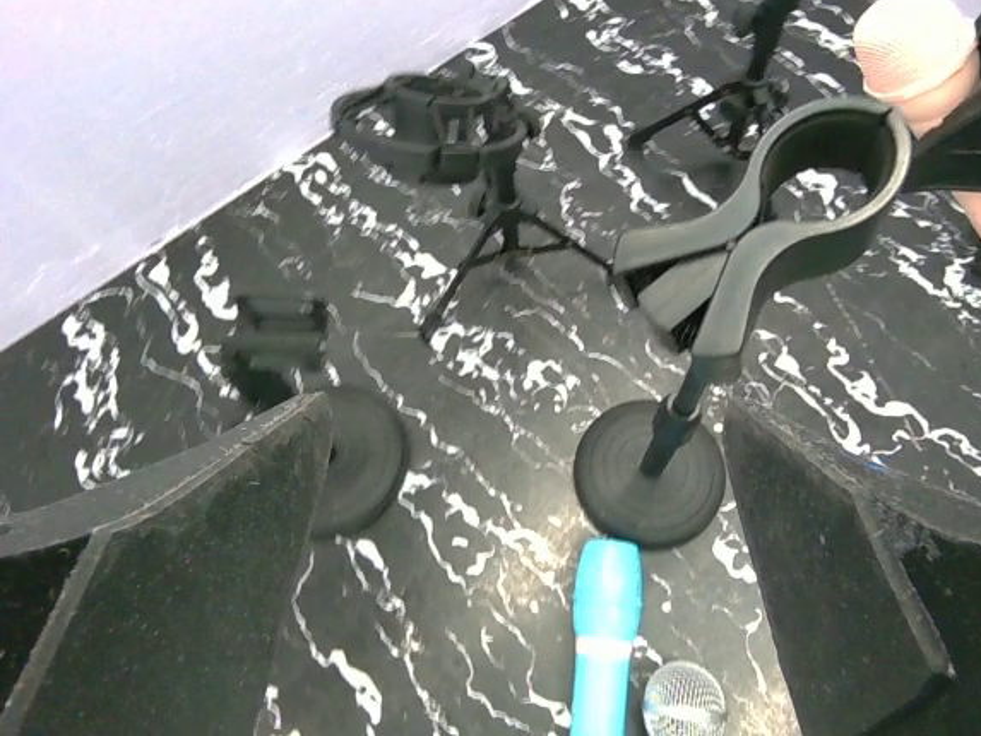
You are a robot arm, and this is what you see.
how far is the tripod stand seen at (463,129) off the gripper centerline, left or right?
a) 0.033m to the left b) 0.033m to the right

a

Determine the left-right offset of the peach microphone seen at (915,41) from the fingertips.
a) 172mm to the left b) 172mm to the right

b

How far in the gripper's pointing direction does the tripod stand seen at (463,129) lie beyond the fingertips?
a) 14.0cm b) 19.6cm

b

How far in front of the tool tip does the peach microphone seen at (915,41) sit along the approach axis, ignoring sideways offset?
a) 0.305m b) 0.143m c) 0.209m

c

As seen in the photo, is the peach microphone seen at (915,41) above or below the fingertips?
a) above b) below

a

